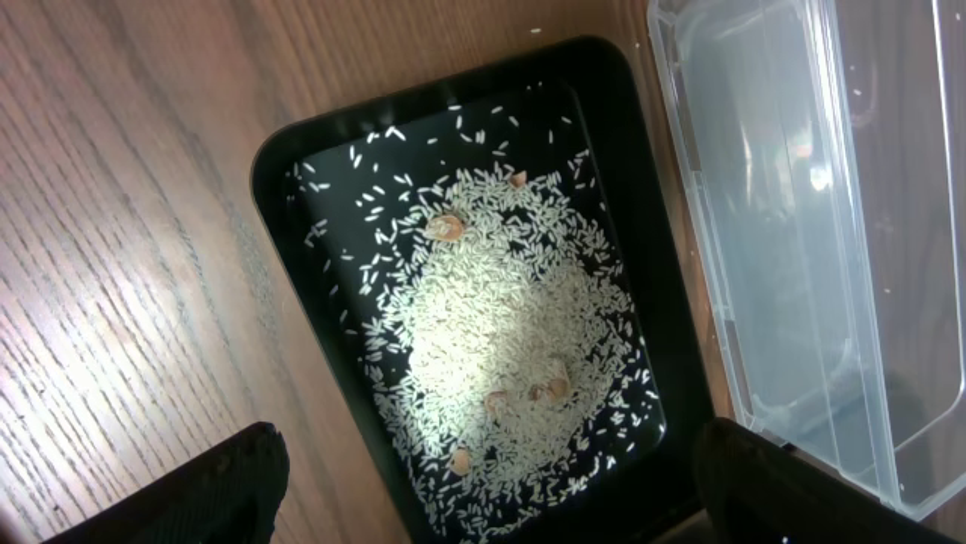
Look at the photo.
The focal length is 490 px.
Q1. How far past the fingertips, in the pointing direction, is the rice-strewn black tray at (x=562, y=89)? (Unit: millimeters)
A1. About 224 mm.

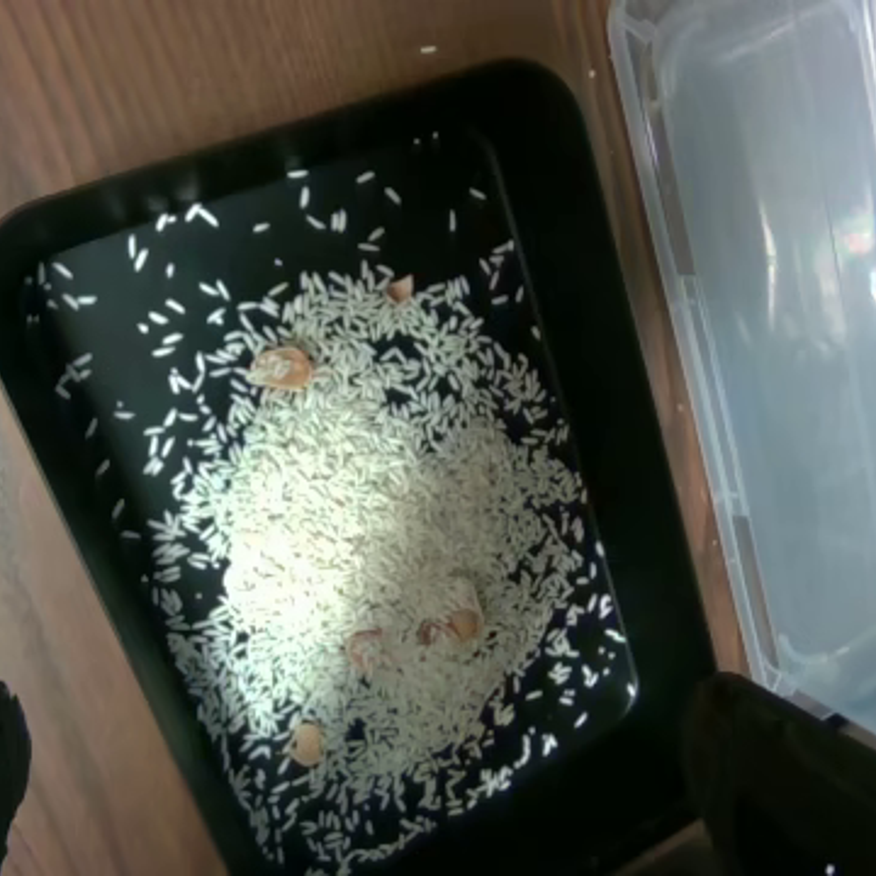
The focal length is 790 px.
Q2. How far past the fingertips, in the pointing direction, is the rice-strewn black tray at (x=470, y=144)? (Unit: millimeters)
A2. About 224 mm.

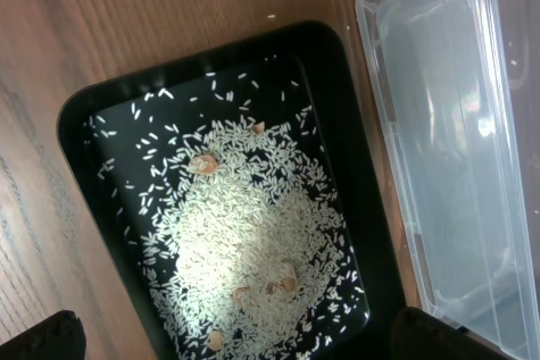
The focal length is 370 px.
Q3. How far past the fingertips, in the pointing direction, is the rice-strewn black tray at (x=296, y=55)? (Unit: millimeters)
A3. About 224 mm.

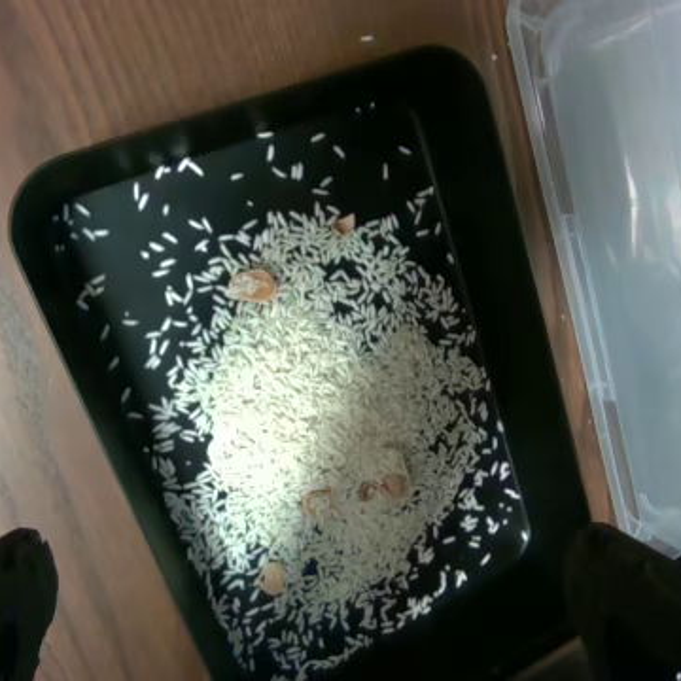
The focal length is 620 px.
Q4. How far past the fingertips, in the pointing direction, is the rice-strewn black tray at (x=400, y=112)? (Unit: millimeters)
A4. About 224 mm.

